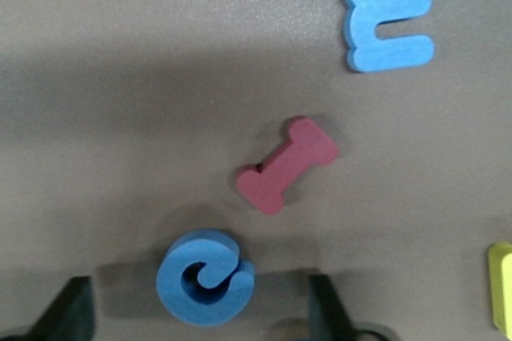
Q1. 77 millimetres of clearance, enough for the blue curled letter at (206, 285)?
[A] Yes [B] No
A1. [A]

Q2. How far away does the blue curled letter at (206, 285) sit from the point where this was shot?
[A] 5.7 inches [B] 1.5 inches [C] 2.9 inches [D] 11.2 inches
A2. [A]

